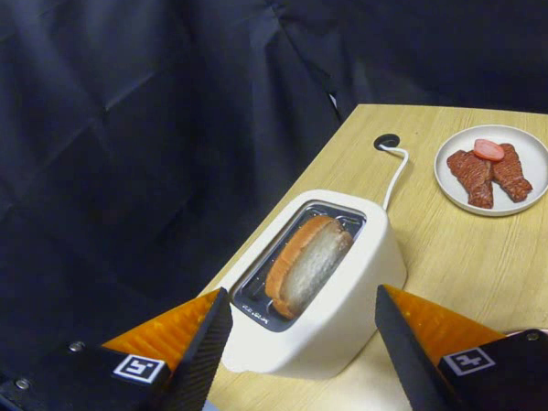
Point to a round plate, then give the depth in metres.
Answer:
(535,163), 0.344 metres

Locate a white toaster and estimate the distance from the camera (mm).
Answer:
(320, 286), 247 mm

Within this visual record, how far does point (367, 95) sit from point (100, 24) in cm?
89.4

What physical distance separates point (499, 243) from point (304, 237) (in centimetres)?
29.9

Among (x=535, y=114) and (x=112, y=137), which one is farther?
(x=112, y=137)

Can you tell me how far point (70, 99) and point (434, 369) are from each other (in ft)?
2.756

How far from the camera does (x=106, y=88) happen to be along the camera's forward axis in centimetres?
63.7

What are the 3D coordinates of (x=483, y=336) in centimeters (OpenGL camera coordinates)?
(7.0, -5.6, -7.7)

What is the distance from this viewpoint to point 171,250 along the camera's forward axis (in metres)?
0.867

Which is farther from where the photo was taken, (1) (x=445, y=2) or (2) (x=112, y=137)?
(2) (x=112, y=137)

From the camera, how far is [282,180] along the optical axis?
105.3 centimetres

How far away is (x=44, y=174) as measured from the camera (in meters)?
0.590

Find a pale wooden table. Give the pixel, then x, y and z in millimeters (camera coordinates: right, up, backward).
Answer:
(511, 268), at (301, -107, -292)

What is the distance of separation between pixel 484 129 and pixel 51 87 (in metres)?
0.970

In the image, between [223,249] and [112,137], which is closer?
[112,137]

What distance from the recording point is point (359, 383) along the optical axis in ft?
0.983

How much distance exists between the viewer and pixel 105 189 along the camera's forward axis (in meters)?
0.707

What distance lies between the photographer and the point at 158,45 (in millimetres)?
682

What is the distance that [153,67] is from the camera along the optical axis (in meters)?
0.697

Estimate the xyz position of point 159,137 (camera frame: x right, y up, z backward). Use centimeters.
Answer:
(-32.1, 20.5, -77.2)

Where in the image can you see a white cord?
(396, 175)
